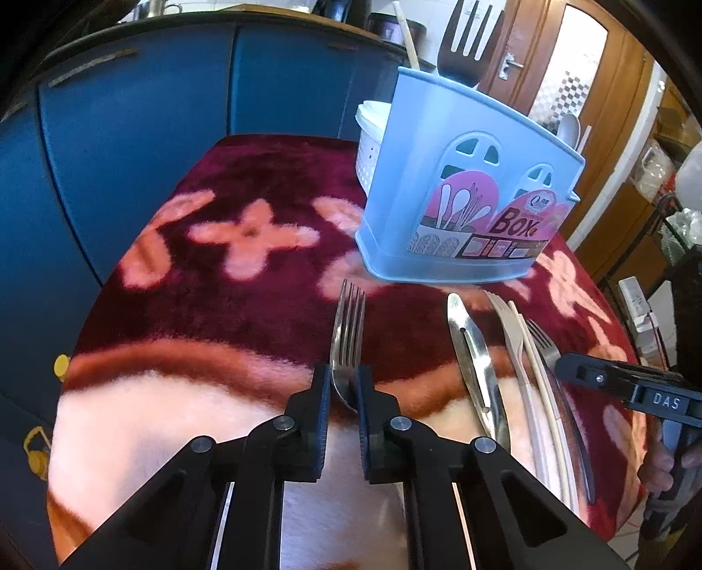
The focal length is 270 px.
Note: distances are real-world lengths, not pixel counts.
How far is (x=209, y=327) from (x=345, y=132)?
964 millimetres

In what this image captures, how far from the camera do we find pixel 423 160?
0.13m

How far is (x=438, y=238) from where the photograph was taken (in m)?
0.17

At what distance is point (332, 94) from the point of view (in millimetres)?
656

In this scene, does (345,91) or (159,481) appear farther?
(345,91)

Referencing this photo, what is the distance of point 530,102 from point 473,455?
1618mm

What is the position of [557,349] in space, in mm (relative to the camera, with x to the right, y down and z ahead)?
(169, 39, 164)

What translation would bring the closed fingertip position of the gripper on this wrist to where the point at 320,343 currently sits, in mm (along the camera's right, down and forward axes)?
(-13, -12, 12)

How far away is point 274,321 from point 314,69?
0.73 m

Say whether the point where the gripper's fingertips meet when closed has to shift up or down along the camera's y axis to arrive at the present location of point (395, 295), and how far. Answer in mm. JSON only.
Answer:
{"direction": "up", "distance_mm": 38}

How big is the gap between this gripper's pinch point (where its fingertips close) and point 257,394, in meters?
0.04

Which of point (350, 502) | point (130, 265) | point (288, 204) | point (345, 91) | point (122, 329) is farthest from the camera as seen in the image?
point (345, 91)

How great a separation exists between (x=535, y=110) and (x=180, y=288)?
163.4 cm

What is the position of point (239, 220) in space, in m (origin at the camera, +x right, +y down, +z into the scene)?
(-0.087, -0.065, 0.205)

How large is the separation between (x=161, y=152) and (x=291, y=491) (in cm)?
54.5

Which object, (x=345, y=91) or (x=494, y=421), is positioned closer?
(x=494, y=421)

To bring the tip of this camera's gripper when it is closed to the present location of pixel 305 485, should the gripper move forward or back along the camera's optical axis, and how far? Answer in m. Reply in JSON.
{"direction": "back", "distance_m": 0.036}

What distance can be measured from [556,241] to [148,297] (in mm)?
505

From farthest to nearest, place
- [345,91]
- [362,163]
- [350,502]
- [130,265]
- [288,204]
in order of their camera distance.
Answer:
1. [345,91]
2. [362,163]
3. [288,204]
4. [130,265]
5. [350,502]

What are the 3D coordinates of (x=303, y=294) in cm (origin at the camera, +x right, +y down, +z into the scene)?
(-2.5, -0.3, 16.5)

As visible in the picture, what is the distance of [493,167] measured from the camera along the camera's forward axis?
4.97 inches

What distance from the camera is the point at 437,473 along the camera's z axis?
56mm

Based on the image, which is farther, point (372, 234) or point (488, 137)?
point (372, 234)

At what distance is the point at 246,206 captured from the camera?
22.0 centimetres

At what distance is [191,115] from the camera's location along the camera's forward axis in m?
0.36

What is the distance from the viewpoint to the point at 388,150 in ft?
0.50

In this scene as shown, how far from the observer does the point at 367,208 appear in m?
0.20
